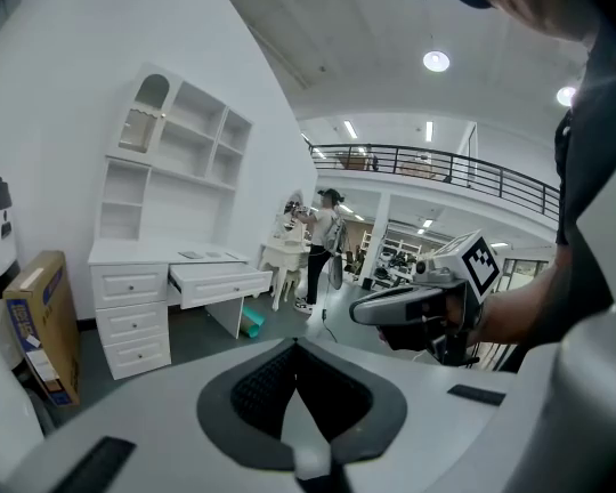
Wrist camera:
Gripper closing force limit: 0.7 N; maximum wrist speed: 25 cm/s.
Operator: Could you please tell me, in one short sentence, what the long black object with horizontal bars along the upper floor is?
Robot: It is a metal railing.
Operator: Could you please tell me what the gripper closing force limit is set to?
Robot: 0.7 N
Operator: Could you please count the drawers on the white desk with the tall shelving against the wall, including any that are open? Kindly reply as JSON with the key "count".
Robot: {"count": 4}
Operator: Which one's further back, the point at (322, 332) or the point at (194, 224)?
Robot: point at (322, 332)
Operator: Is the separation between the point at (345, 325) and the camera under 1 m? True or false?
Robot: false
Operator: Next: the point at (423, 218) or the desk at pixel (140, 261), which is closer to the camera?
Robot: desk at pixel (140, 261)
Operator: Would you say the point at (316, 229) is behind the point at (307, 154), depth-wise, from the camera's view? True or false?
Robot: false
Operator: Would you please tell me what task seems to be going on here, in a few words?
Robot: Operating hand-held grippers near furniture
